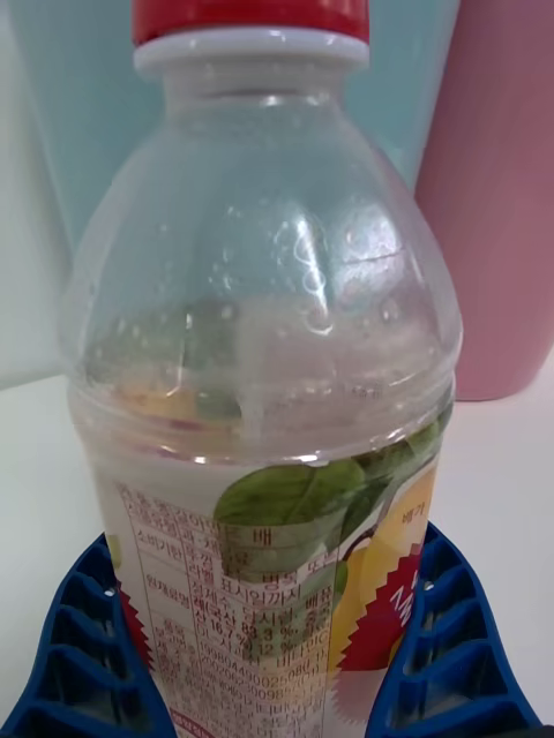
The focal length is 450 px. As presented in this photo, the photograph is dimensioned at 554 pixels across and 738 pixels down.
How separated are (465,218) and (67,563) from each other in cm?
24.4

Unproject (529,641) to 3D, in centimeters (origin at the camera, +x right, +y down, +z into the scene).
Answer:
(9.7, 10.4, 17.2)

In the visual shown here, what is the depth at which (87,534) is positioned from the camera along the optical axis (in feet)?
0.68

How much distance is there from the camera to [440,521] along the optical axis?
0.711 ft

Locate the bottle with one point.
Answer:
(266,346)

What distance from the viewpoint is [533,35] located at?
0.17 metres

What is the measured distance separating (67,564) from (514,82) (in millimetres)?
276

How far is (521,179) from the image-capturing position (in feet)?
0.67

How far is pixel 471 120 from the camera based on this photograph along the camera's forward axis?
19.8 centimetres

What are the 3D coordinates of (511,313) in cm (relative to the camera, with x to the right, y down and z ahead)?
(13.0, -3.2, 24.9)

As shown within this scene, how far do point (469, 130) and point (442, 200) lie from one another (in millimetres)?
32

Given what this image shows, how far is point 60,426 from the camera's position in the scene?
0.856 feet

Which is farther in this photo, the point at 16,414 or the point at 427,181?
the point at 16,414

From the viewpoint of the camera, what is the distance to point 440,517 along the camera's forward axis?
0.22 m

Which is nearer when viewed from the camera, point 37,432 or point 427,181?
point 427,181

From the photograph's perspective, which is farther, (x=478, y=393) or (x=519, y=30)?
(x=478, y=393)

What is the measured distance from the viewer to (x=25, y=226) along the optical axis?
242 mm

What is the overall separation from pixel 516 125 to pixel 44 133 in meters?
0.22
